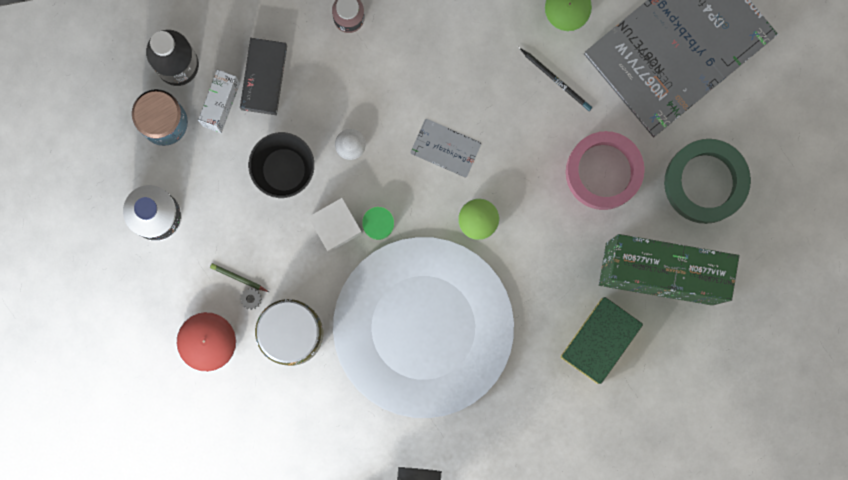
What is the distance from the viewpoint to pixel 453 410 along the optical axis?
11.531 feet

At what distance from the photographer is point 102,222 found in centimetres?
354.0

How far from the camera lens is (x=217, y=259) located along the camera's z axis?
3.54 m

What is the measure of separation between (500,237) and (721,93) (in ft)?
1.21

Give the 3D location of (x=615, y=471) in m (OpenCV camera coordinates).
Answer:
(0.264, 0.319, 3.527)

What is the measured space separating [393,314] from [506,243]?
0.607 ft

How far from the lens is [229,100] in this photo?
3494 millimetres

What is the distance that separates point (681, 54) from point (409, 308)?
51.5 cm

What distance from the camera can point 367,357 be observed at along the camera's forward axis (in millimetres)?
3524

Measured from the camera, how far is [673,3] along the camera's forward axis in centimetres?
353.9

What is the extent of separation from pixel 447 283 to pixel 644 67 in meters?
0.40

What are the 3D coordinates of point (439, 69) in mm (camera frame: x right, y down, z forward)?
(22, -237, 3556)

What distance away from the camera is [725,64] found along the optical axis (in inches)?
139.15

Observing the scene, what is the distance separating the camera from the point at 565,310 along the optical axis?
3539 millimetres
